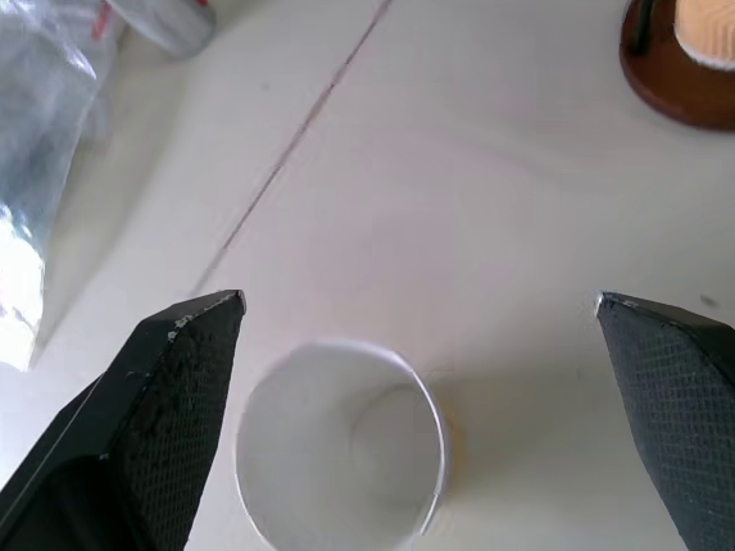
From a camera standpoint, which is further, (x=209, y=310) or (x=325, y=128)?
(x=325, y=128)

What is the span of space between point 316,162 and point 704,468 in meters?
0.244

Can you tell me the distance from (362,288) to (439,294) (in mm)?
39

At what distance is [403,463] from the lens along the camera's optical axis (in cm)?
21.6

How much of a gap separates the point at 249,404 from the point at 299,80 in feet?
0.704

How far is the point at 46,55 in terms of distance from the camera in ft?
1.059

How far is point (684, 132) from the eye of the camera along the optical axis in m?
0.219

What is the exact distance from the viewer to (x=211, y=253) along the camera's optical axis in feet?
0.956

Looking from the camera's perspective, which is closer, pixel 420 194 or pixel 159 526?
pixel 159 526

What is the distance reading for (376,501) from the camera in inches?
8.38

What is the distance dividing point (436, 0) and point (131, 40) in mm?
229

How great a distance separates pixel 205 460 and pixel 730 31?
23.5 centimetres

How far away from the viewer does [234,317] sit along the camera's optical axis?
95 millimetres

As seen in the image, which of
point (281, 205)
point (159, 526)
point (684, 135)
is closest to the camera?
point (159, 526)

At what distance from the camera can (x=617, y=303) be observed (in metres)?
0.092

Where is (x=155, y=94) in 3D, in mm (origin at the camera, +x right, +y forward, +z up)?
(-145, 345, 124)

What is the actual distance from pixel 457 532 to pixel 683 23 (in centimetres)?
22.8

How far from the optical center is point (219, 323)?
87mm

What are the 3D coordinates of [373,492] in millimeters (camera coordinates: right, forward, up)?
(3, 215, -92)

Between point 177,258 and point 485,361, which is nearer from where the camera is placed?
point 485,361

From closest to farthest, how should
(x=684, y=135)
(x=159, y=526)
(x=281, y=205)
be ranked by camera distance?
(x=159, y=526), (x=684, y=135), (x=281, y=205)

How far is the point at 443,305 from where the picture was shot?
0.769 feet

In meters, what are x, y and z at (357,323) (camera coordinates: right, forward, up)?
(-0.005, 0.246, -0.023)
